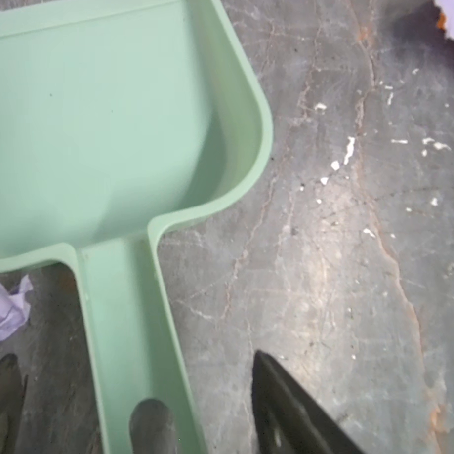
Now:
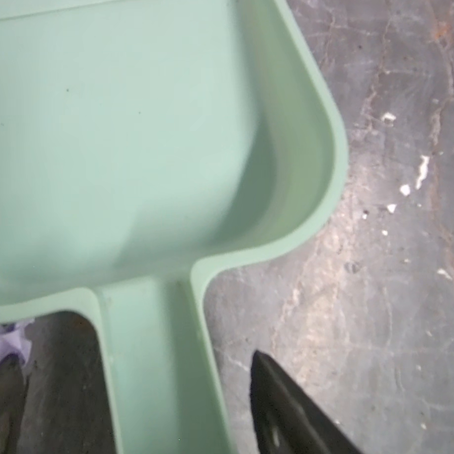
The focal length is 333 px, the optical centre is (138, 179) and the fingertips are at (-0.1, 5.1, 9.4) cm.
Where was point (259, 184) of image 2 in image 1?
[213, 165]
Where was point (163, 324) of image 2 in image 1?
[130, 273]
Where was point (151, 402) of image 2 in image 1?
[121, 333]
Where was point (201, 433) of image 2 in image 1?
[162, 361]
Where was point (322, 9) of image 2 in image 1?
[263, 20]
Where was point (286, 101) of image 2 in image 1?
[231, 95]
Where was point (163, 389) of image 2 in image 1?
[131, 324]
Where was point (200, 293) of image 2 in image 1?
[155, 242]
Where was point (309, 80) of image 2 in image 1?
[245, 77]
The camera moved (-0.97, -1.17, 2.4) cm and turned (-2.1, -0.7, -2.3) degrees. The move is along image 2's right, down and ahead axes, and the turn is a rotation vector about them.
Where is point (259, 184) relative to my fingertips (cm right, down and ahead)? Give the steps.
In image 1: (213, 165)
Lens distortion: small
Corrected for the turn = (213, 165) rotated by (2.1, 0.7, 2.3) degrees = (218, 156)
Shift in x = 218 - 259 = -41 px
Pixels from centre = 218 - 138 = 80 px
Depth = (focal length * move right - pixels from centre * move ahead) / shift = (333 * (-0.97) - 80 * 2.4) / (-41) = (-323.01 - 192) / (-41) = -515.01 / (-41) = 12.6 cm
Right of the camera = (x - centre x) * depth / focal length = (259 - 138) * 12.6 / 333 = 4.6 cm
Down from the camera = (y - centre y) * depth / focal length = (184 - 179) * 12.6 / 333 = 0.2 cm
Offset = (right, down, depth) - fingertips = (4.6, 0.2, 12.6) - (-0.1, 5.1, 9.4) = (4.7, -4.9, 3.2) cm
Between the fingers? no
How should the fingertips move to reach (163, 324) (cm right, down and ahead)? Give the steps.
In image 1: (130, 273)
Lens distortion: small
Corrected for the turn = (130, 273) rotated by (2.1, 0.7, 2.3) degrees = (131, 260)
Shift in y = 260 - 324 = -64 px
Pixels from centre = 260 - 179 = 81 px
Depth = (focal length * move down - pixels from centre * move ahead) / shift = (333 * (-1.17) - 81 * 2.4) / (-64) = (-389.61 - 194.4) / (-64) = -584.01 / (-64) = 9.1 cm
Right of the camera: about 0.7 cm
Down from the camera: about 3.7 cm
Offset = (right, down, depth) - fingertips = (0.7, 3.7, 9.1) - (-0.1, 5.1, 9.4) = (0.8, -1.4, -0.3) cm
Between the fingers? maybe
